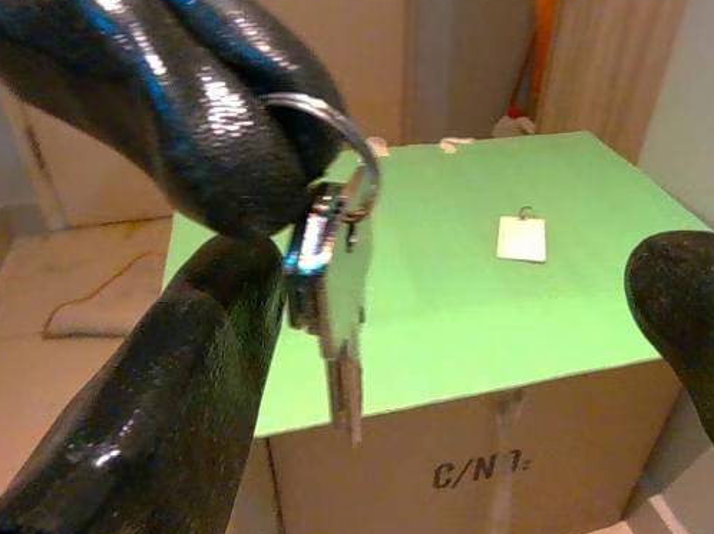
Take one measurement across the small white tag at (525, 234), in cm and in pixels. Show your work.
Actual span ≈ 5.4 cm
Opposite edges: (498, 234), (545, 234)
Span in pixels = 545 − 498 = 47 px
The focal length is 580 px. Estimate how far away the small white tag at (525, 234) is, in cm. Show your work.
Distance = focal length × actual span ÷ span in pixels = 580 × 5.4 ÷ 47 = 66.6 cm
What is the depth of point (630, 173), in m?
0.789
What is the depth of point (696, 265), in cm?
8.5
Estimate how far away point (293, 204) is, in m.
0.076
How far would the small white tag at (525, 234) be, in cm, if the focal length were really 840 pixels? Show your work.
Distance = focal length × actual span ÷ span in pixels = 840 × 5.4 ÷ 47 = 96.5 cm
